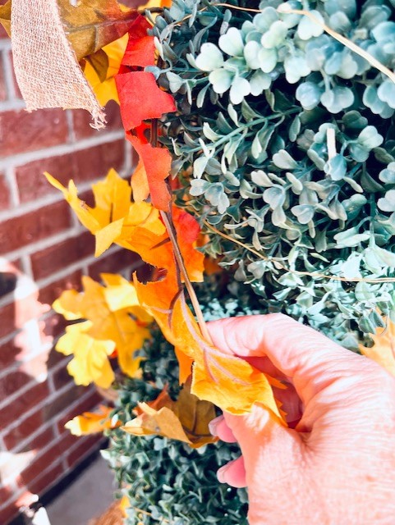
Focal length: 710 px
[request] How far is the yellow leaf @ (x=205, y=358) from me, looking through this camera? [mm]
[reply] Estimated at 391 millimeters.
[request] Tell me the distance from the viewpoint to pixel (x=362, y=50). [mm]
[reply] 303 millimeters, roughly.
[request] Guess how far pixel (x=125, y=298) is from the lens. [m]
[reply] Around 0.585 meters.
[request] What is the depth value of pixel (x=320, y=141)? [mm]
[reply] The camera is 333 millimeters from pixel (x=320, y=141).
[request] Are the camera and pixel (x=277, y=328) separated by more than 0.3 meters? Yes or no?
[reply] yes
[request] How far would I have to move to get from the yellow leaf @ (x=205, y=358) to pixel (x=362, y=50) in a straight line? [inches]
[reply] Estimated: 7.1 inches.
